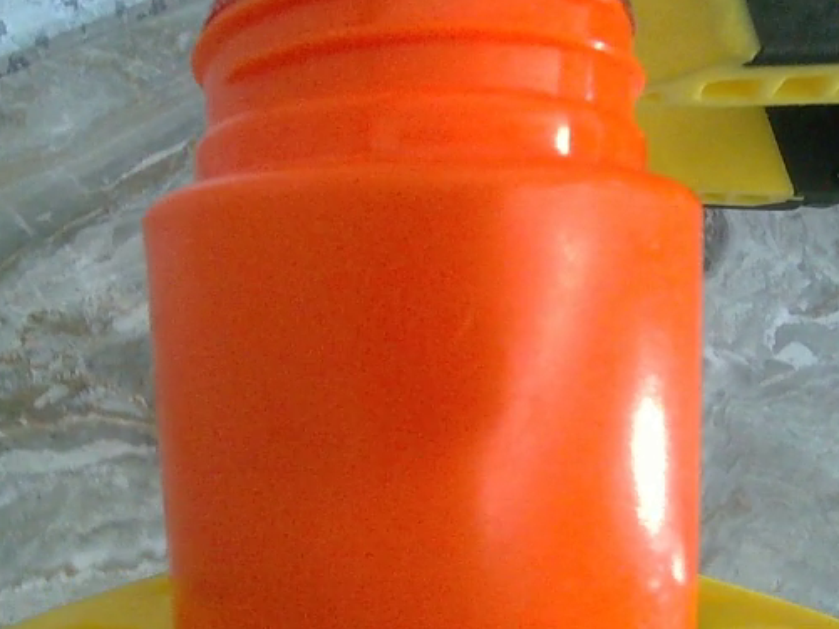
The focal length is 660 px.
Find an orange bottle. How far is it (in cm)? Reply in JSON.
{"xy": [426, 268], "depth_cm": 4.9}
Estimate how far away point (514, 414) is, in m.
0.051
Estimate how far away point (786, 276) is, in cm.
49.3
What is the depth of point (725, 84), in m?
0.127
